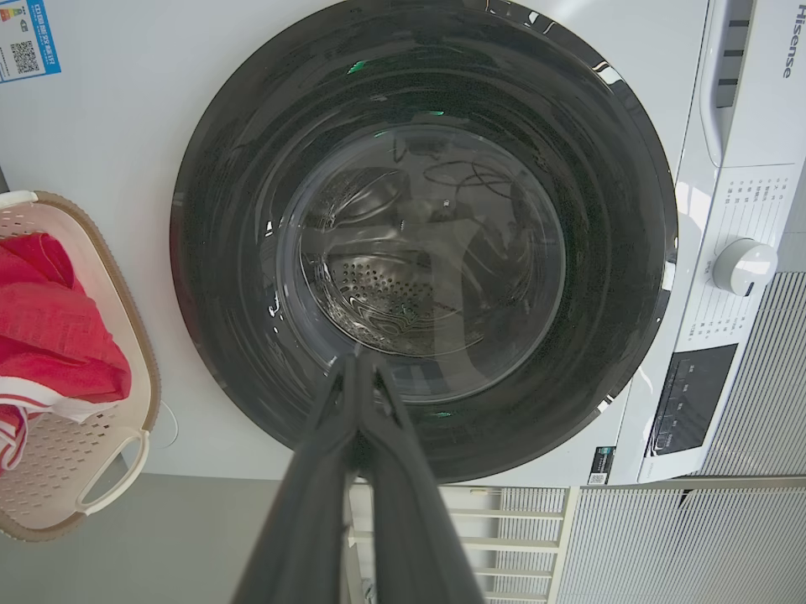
[request] How much distance separates the camera from the control knob located at [743, 267]?
[reply] It's roughly 36.8 centimetres from the lens.
[request] Could you tell me whether the control knob located at [743, 267] would fit into a gap 4 centimetres wide? Reply YES or NO.
[reply] NO
[request] Find the distance between the blue label located at [4, 39] and the camera.
[reply] About 35.1 centimetres.
